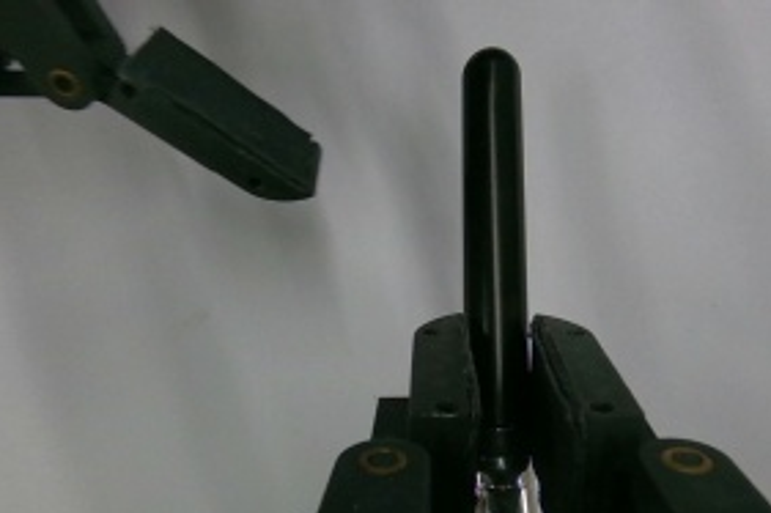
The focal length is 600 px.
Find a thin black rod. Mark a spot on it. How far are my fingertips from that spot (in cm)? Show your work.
Where the fingertips would meet: pixel (493, 363), depth: about 11.2 cm
Thin black rod: pixel (492, 146), depth: about 9.2 cm
Ahead = object depth - fingertip depth = 9.2 - 11.2 = -2.0 cm
Right of the fingertips: about -0.2 cm
Down from the fingertips: about -3.5 cm
Distance = sqrt(ahead^2 + right^2 + down^2) = sqrt((-2.0)^2 + (-0.2)^2 + (-3.5)^2) = 4.0 cm
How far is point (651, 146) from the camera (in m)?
0.166
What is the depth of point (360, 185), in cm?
16.7
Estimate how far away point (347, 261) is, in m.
0.165
